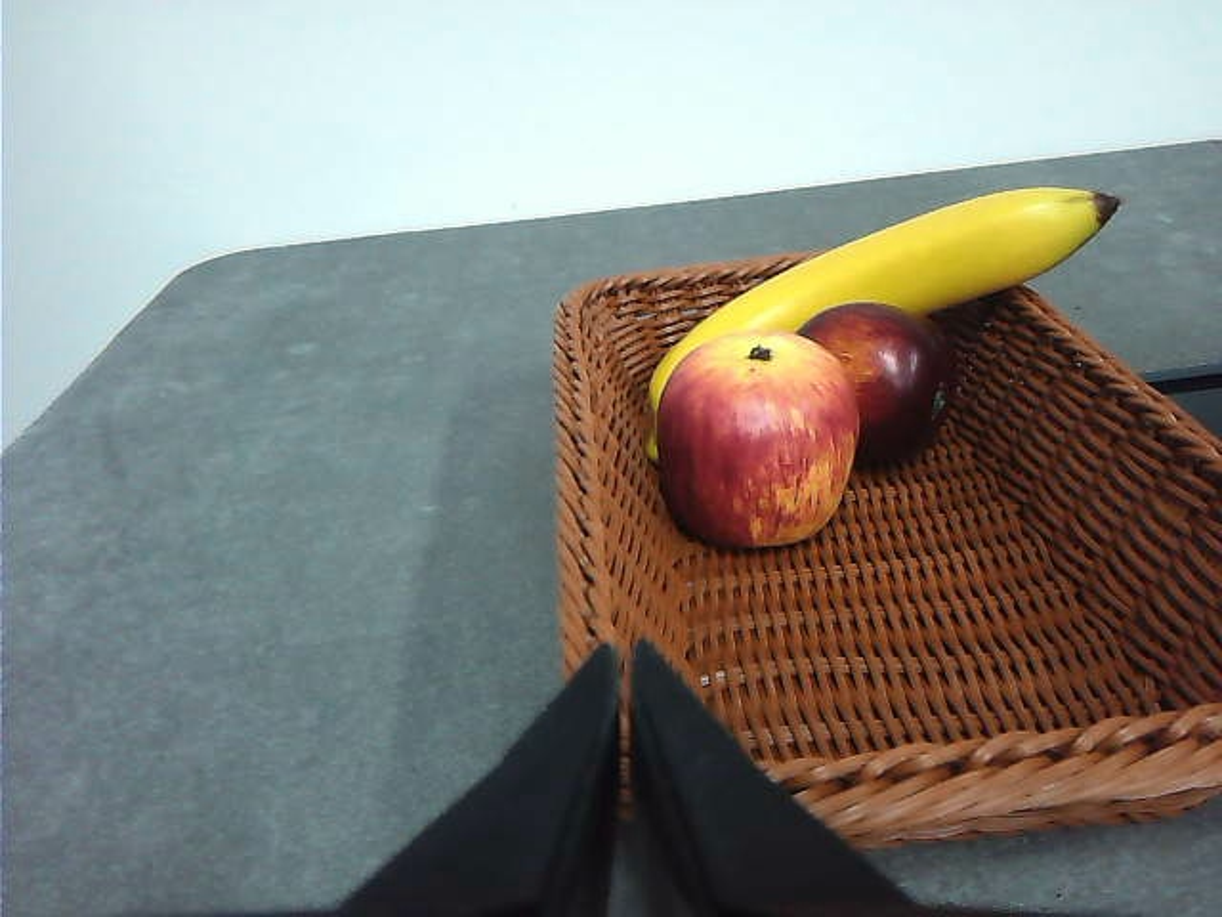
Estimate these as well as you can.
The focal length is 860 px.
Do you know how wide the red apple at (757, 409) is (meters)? Maybe 0.066 m.
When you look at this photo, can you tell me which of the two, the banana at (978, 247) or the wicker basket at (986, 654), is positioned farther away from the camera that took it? The more distant is the banana.
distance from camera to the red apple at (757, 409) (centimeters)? Approximately 27.5 cm.
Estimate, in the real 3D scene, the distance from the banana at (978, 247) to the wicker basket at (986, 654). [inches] Estimated: 6.3 in.
